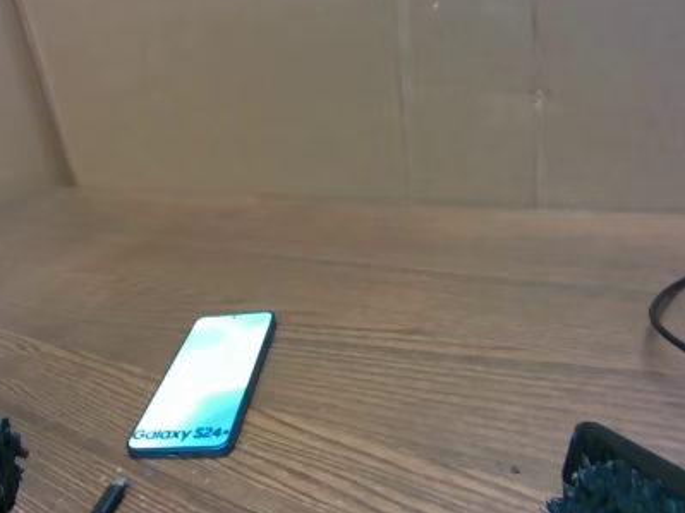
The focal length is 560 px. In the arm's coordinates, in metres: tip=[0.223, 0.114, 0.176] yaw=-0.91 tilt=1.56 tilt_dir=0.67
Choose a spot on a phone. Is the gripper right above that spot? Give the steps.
Phone: pixel (189, 424)
Going straight down, the gripper lands: below the picture
Error right in the picture ≈ -0.108 m
Error up in the picture ≈ 0.217 m
Picture right, in the arm's axes = (cos(yaw), sin(yaw)) = (cos(-0.91), sin(-0.91)) = (0.614, -0.790)
Picture up, in the arm's axes = (-sin(yaw), cos(yaw)) = (0.790, 0.614)
Move = error right × picture right + error up × picture up = -0.108 × (0.614, -0.790) + 0.217 × (0.790, 0.614) = (0.105, 0.219) m
Target = tip + move = (0.223, 0.114) + (0.105, 0.219) = (0.328, 0.333) m
Length of the move = √(0.105² + 0.219²) = 0.243 m
Lined up (within 0.02 m)? 0.243 ≥ 0.02, so no
